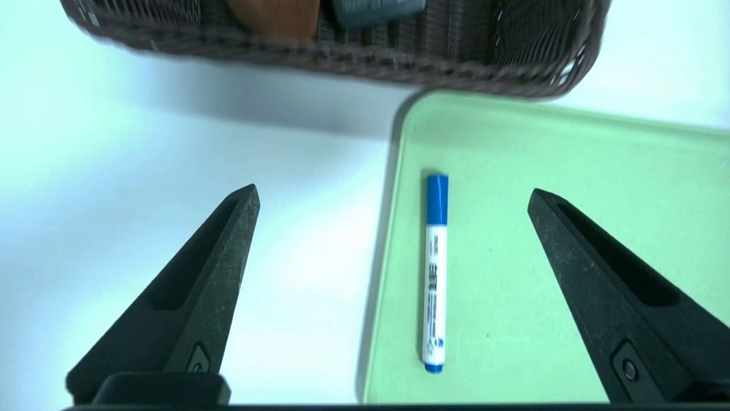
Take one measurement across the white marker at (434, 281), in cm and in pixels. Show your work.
Physical size ≈ 14.4 cm
Endpoints: (433, 373), (437, 175)
Size in pixels = √((437 − 433)² + (373 − 175)²) = 198 px
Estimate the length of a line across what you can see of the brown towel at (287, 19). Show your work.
Physical size ≈ 5.0 cm
Endpoints: (238, 19), (317, 19)
Size in pixels = 317 − 238 = 79 px
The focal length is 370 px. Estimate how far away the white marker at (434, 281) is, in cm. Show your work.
Distance from the camera = focal length × physical size ÷ size in pixels = 370 × 14.4 ÷ 198 = 26.9 cm
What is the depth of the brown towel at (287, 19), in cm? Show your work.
Distance from the camera = focal length × physical size ÷ size in pixels = 370 × 5.0 ÷ 79 = 23.4 cm
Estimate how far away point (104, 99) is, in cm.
29.5
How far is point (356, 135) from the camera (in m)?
0.29
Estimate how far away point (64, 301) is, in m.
0.28
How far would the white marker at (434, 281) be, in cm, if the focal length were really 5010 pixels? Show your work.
Distance from the camera = focal length × physical size ÷ size in pixels = 5010 × 14.4 ÷ 198 = 364.4 cm
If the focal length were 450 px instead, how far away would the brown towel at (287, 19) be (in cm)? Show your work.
Distance from the camera = focal length × physical size ÷ size in pixels = 450 × 5.0 ÷ 79 = 28.5 cm
